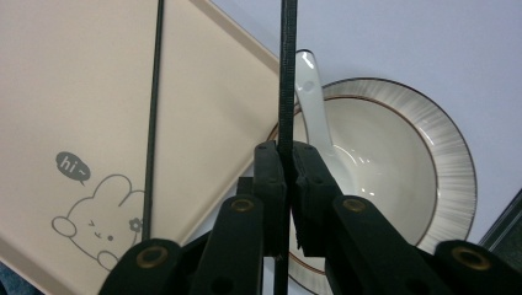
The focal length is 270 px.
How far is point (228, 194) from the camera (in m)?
0.233
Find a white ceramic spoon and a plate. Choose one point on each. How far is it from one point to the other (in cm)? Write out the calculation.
White ceramic spoon: at (309, 89), depth ≈ 15.8 cm
Plate: at (398, 138), depth ≈ 18.3 cm
Difference across the image ≈ 7.1 cm
Depth difference = 18.3 - 15.8 = 2.5 cm
Total distance = sqrt(difference across the image^2 + depth difference^2) = sqrt(7.1^2 + 2.5^2) = 7.5 cm
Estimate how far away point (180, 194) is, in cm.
23.1
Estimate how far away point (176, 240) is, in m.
0.230
